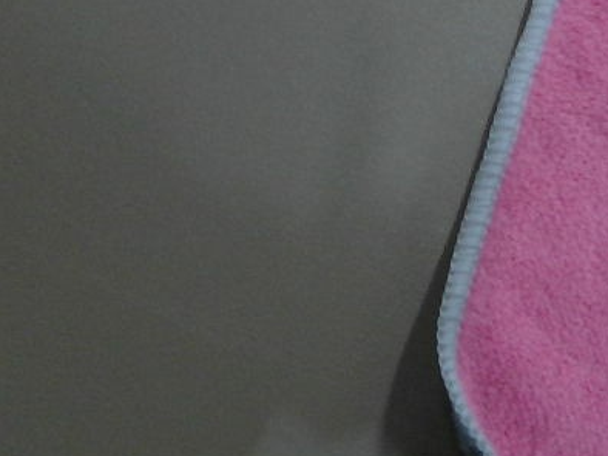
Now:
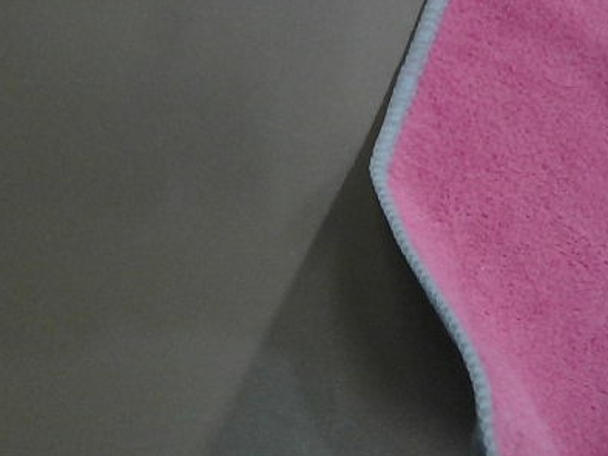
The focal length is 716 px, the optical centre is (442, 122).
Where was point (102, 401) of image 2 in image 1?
[206, 404]
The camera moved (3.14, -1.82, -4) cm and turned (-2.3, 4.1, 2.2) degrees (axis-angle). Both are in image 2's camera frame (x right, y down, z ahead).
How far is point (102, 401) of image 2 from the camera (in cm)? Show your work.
Same point in image 1: (206, 404)
Lens distortion: small
With the camera's turn undone = (206, 404) rotated by (2.3, -4.1, -2.2) degrees = (163, 388)
Shift in x = 163 - 102 = 61 px
Pixels from centre = 163 - 442 = -279 px
Depth = (focal length * move right - pixels from centre * move ahead) / shift = (716 * 3.14 - (-279) * (-4)) / 61 = (2248.24 - 1116) / 61 = 1132.24 / 61 = 18.6 cm
